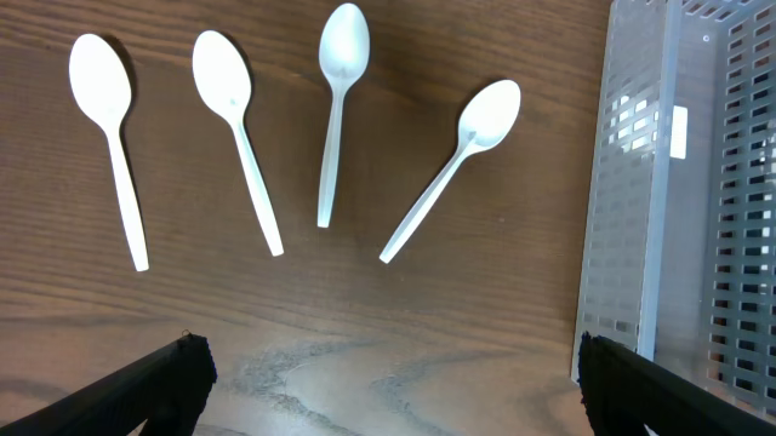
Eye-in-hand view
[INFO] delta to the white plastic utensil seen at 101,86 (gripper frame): 20.7 cm left, 3.5 cm up and 22.0 cm forward
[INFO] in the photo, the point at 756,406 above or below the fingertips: Below
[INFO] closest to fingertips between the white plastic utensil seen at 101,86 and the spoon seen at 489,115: The spoon
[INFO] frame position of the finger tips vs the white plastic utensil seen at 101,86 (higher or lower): Lower
